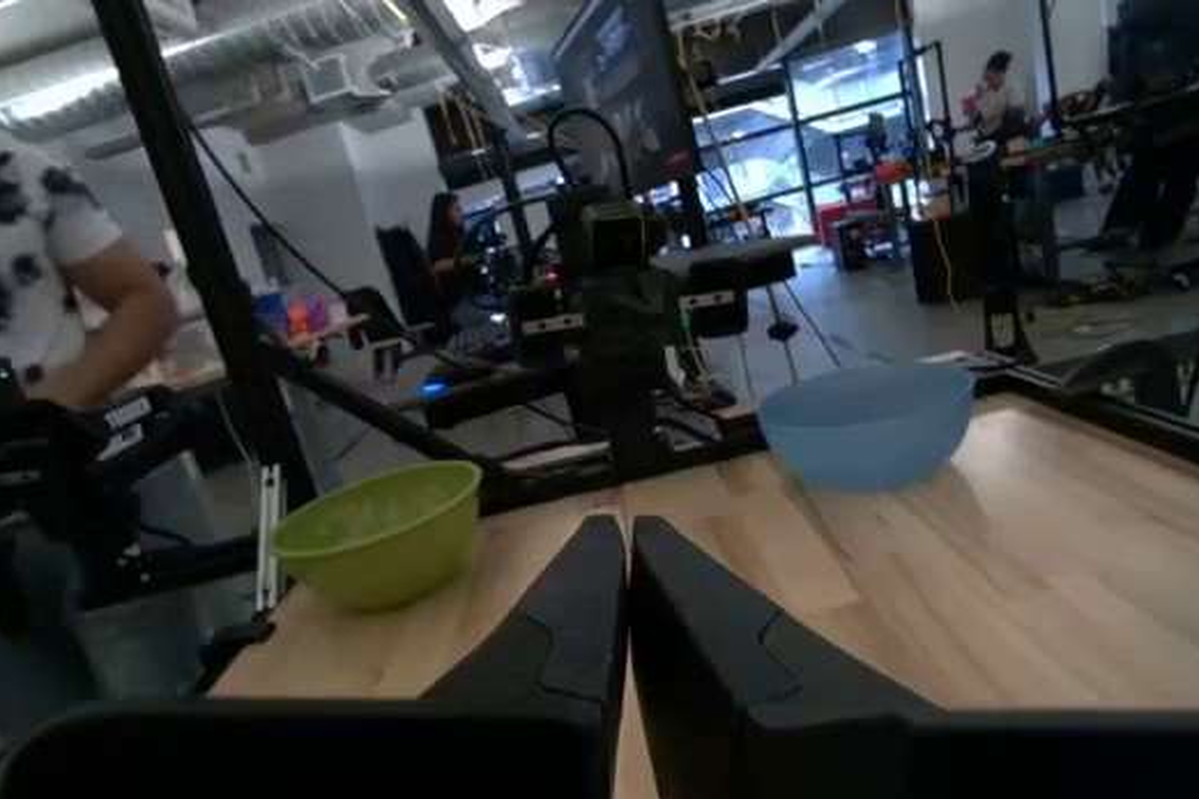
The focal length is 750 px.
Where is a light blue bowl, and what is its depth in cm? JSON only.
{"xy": [864, 427], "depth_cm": 56.1}
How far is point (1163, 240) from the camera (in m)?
3.67
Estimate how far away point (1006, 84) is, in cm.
415.2
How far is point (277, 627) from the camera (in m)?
0.64
